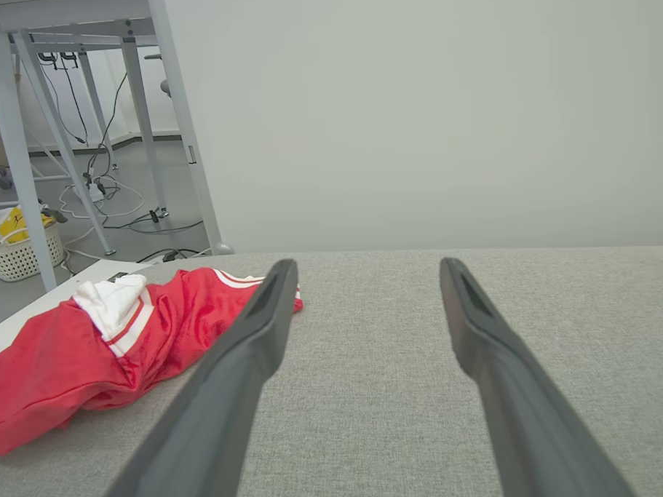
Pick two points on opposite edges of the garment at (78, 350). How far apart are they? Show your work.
Real size: about 8.2 cm
Endpoints: (54, 309), (112, 407)
Size in pixels = sqrt((112 - 54)^2 + (407 - 309)^2) = 114 px
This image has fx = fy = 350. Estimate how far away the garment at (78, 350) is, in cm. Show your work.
Distance from the camera = focal length * real size / size in pixels = 350 * 8.2 / 114 = 25.2 cm
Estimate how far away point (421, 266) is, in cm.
43.8
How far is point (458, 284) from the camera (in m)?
0.094
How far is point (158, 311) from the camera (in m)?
0.307
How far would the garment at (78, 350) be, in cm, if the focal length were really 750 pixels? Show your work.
Distance from the camera = focal length * real size / size in pixels = 750 * 8.2 / 114 = 53.9 cm
